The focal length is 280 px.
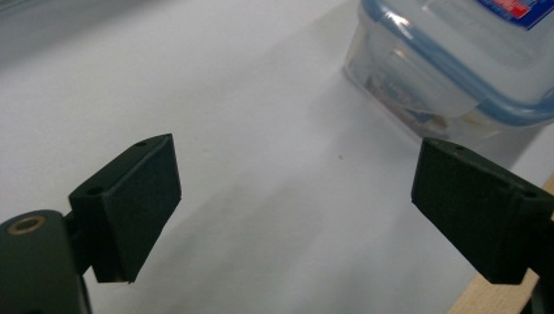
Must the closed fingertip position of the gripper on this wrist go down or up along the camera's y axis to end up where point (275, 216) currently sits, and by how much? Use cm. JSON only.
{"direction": "down", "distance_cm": 2.5}

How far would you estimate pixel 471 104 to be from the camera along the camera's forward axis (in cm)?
10.8

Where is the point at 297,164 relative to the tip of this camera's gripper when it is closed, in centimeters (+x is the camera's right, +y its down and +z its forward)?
(0.0, 0.1, 2.8)

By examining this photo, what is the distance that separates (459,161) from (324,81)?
9.7 cm

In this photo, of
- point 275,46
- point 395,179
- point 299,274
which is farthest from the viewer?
point 275,46

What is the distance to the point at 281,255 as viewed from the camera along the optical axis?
0.12 m

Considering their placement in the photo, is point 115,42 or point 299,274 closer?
point 299,274

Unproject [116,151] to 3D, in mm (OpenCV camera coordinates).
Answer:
(-76, -3, 134)

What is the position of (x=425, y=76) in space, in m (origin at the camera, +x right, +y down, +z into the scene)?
(0.061, -0.033, 0.116)

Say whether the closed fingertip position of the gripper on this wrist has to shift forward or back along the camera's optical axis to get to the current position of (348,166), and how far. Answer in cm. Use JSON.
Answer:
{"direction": "forward", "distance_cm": 3.0}

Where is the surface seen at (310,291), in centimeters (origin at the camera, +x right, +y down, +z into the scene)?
(1.4, 5.5, 11.7)

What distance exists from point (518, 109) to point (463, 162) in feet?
0.15

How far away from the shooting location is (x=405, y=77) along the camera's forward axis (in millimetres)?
125

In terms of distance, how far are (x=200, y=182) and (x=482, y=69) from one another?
0.12 meters

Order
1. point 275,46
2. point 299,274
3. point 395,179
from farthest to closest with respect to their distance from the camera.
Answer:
point 275,46 > point 395,179 > point 299,274

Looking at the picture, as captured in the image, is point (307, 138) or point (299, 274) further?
point (307, 138)

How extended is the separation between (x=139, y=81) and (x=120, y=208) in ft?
0.35

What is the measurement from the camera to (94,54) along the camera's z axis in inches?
6.16

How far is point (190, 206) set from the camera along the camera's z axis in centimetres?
12.7

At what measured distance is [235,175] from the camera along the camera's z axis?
13.5cm

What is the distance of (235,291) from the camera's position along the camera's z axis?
11.5 centimetres

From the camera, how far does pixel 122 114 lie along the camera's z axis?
0.468 feet

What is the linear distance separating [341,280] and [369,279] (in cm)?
1.2

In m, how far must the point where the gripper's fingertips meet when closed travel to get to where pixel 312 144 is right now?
0.04

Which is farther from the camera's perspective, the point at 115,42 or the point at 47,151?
the point at 115,42

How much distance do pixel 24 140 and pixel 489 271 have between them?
7.33 inches

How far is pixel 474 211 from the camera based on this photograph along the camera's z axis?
0.241 feet
